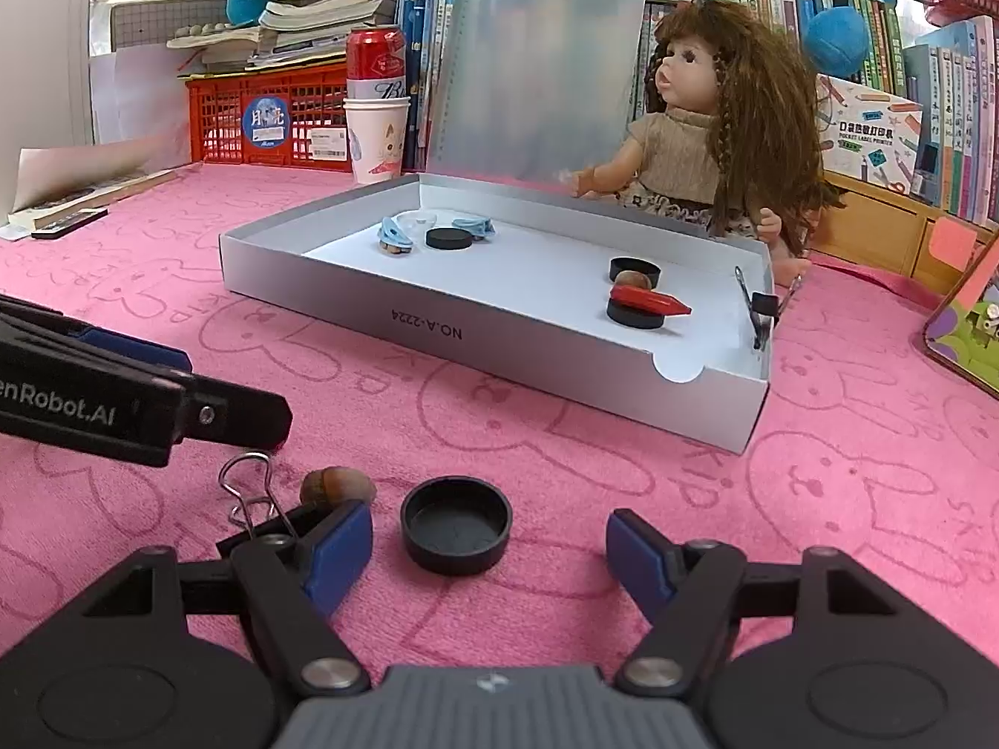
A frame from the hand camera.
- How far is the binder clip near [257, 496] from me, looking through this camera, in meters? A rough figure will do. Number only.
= 0.17
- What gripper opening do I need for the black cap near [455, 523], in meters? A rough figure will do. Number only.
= 0.03
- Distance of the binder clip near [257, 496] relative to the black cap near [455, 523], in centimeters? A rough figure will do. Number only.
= 7
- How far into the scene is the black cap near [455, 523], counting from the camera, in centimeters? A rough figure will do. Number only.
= 16
